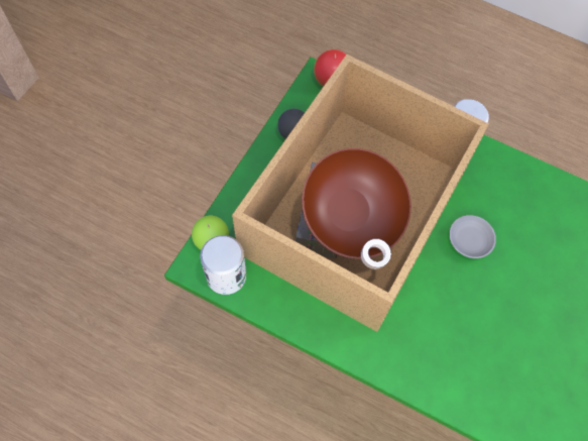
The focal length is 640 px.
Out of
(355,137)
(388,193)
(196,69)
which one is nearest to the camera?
(388,193)

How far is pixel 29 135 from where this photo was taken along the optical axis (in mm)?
2243

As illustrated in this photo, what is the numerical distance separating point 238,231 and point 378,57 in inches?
59.17

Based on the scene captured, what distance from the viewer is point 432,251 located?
1243mm

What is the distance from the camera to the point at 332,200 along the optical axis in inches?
46.58

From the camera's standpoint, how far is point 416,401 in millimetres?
1122

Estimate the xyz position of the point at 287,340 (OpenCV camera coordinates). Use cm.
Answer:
(-1.1, 21.7, 116.8)

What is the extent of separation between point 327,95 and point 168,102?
123.8 centimetres

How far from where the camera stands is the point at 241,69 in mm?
2385

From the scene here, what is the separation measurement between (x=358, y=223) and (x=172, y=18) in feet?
5.306

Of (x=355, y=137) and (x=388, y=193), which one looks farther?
(x=355, y=137)

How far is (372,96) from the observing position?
1272mm

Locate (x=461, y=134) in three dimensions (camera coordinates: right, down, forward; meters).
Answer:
(0.321, -0.164, 1.219)

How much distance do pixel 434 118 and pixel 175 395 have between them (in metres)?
1.137

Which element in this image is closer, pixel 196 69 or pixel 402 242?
pixel 402 242

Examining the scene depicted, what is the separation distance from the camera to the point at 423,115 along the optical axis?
1235 mm

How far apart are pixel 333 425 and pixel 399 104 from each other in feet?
3.344

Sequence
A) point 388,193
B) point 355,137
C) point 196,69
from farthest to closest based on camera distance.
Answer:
point 196,69 > point 355,137 > point 388,193

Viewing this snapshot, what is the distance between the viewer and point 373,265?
1086 millimetres

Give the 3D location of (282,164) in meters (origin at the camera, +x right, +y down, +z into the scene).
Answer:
(-0.020, -0.100, 1.161)

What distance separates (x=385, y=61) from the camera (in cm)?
241.8

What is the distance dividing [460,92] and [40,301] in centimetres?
160.4
